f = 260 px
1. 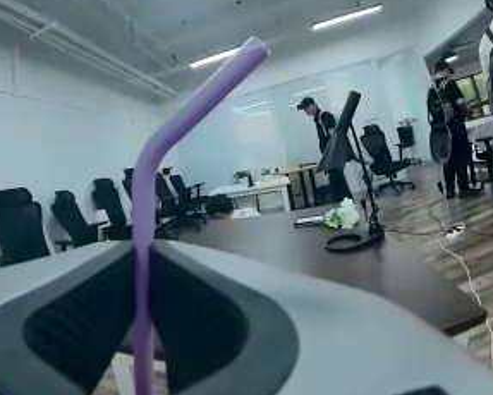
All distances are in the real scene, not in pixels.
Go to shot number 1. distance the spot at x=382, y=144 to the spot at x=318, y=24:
2.23 m.
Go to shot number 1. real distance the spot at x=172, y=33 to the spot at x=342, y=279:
4.89 m.
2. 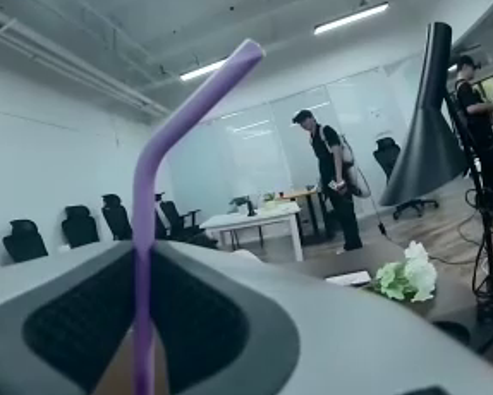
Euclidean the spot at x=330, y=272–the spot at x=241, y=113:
4.20 m.
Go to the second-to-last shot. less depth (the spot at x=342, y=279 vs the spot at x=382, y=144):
The spot at x=342, y=279.
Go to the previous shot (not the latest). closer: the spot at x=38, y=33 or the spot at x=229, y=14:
The spot at x=38, y=33.
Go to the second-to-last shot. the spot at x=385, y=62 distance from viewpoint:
4.73 m.
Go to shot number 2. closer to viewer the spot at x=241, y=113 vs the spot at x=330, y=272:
The spot at x=330, y=272.
